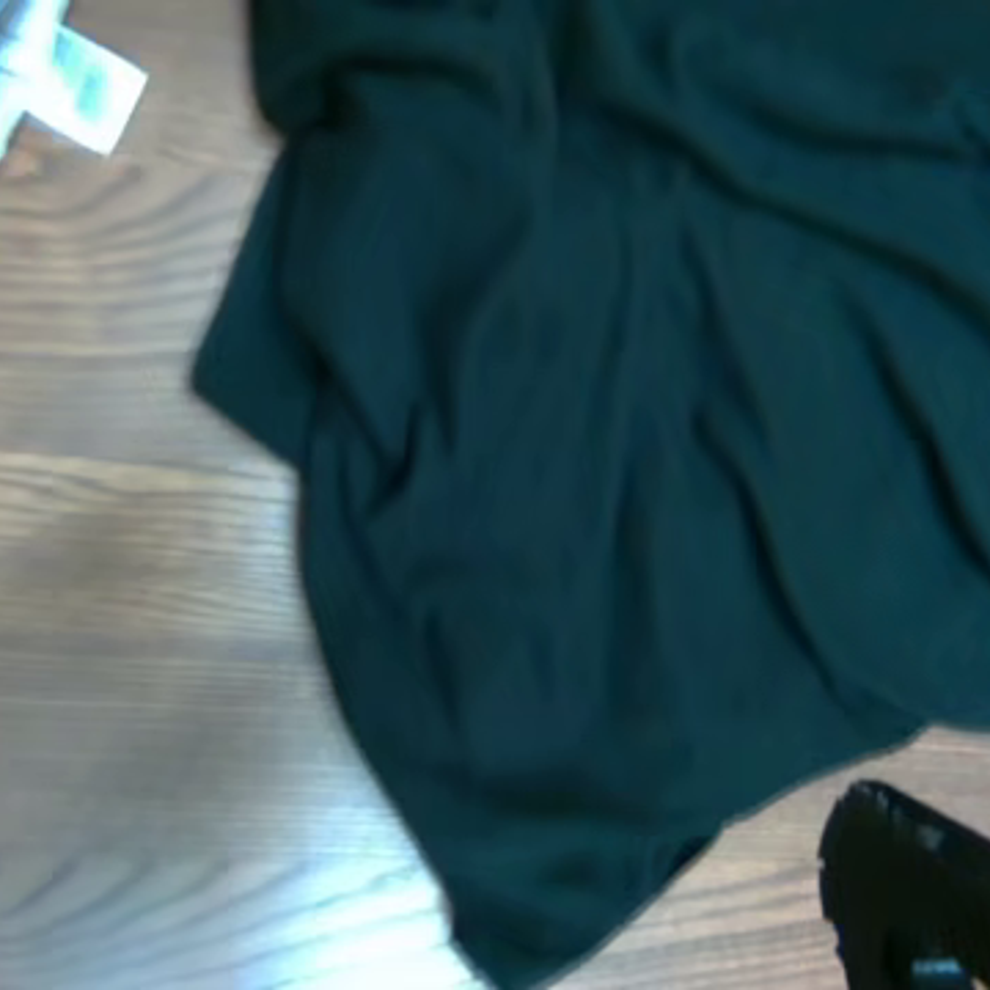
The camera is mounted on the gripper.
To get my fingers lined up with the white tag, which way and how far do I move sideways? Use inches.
Left 5.0 inches
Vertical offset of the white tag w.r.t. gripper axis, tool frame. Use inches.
Up 2.5 inches
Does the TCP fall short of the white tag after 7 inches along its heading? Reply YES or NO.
YES
